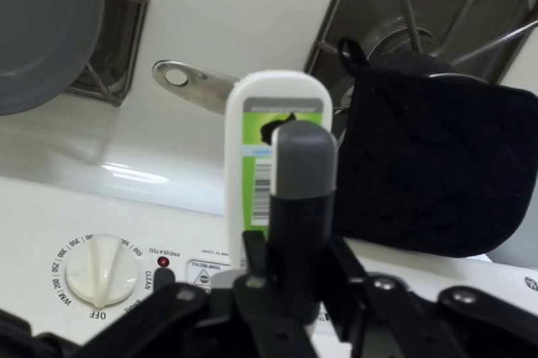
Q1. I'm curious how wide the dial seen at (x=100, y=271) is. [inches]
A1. approximately 1.9 inches

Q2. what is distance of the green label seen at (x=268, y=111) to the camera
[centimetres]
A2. approximately 16.5 centimetres

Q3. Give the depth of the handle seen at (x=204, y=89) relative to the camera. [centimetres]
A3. approximately 33.4 centimetres

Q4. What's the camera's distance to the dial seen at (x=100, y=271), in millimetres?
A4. approximately 315 millimetres

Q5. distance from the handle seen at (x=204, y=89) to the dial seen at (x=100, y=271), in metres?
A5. approximately 0.144 metres

